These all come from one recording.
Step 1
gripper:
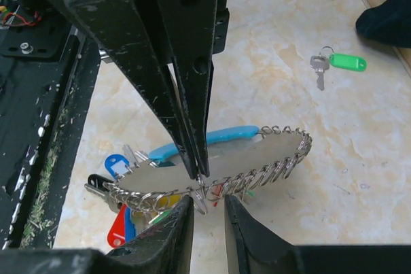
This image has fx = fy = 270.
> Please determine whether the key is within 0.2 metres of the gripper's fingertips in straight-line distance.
No.
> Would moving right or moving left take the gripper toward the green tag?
right
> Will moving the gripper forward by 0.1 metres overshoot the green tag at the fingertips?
No.
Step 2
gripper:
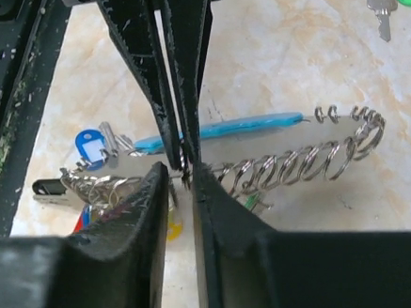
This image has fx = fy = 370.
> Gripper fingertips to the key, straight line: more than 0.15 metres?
Yes.
